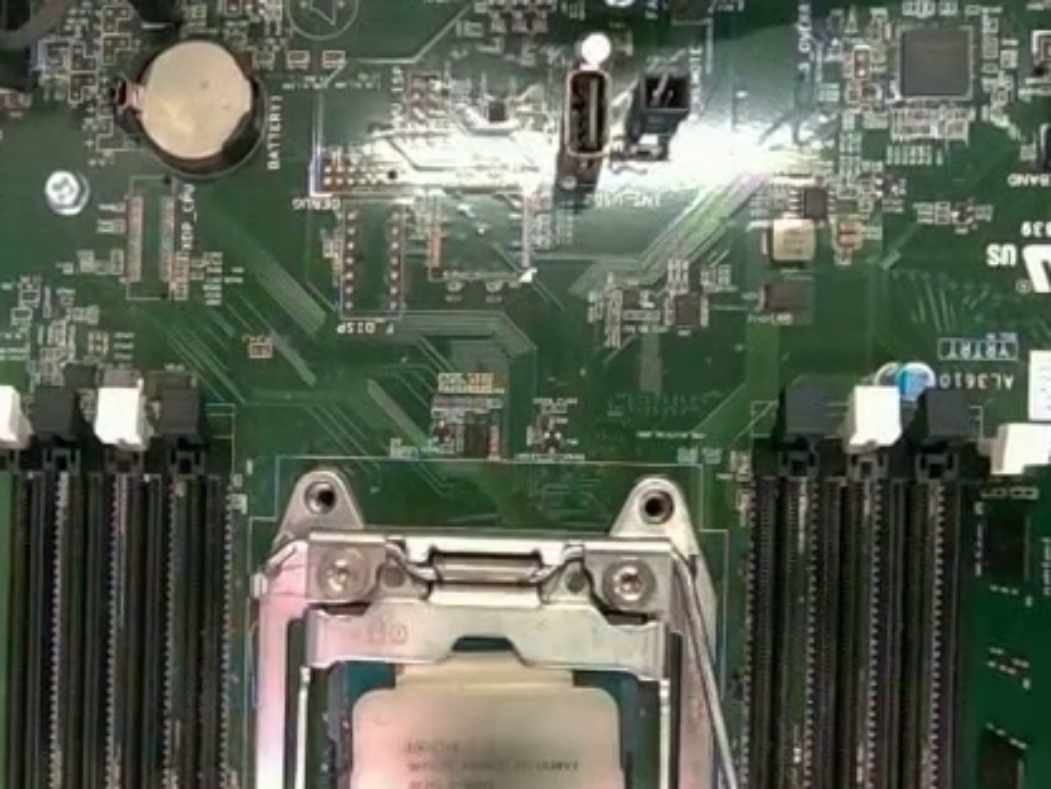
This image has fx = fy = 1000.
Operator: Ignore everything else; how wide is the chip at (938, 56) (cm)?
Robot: It measures about 1.1 cm.
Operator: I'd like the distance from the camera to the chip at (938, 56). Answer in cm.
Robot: Close to 16.3 cm.
